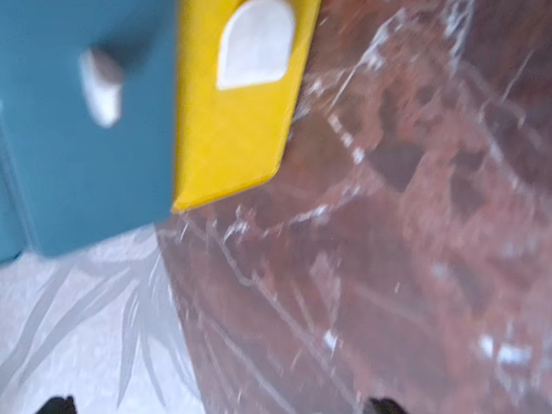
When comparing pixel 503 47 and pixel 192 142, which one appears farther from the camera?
pixel 192 142

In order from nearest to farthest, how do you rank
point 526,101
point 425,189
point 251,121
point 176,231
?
point 526,101 < point 425,189 < point 251,121 < point 176,231

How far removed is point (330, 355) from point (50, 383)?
48.4 cm

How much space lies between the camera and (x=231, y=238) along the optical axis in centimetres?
36.2

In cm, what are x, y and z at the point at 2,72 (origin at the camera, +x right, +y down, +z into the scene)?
(-8.9, -4.1, 12.0)

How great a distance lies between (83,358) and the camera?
591 millimetres

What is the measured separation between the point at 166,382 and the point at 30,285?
252 millimetres

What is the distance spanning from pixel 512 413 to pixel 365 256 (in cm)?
8.1

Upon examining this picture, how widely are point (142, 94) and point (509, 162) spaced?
134 mm

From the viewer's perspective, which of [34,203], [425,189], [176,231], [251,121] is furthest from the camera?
[176,231]

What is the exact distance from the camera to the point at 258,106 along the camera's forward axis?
0.207 meters

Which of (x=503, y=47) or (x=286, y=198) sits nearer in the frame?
(x=503, y=47)

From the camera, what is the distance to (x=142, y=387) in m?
0.629

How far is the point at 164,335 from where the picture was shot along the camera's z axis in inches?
25.66

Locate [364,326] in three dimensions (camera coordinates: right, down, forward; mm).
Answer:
(46, 60, 240)

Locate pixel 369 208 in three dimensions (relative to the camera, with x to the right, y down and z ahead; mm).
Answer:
(44, 0, 211)

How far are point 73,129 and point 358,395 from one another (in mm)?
216

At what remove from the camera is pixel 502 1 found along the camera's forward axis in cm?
13.6

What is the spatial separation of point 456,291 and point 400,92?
80 mm

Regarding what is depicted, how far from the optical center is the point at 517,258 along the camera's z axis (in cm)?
15.9

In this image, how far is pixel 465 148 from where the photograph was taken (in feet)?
0.527

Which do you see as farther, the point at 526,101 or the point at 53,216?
the point at 53,216

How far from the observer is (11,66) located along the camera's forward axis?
121mm
